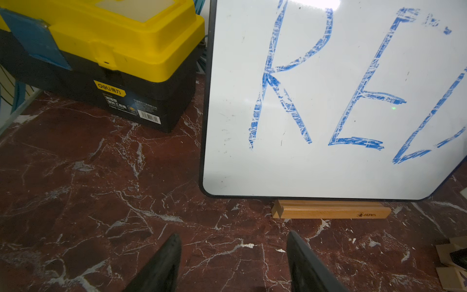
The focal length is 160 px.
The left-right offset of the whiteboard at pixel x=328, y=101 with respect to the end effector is 109 mm right.
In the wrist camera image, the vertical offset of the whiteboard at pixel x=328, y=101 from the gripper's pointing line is 46 mm up.
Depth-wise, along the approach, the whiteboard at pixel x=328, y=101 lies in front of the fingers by 125 mm.
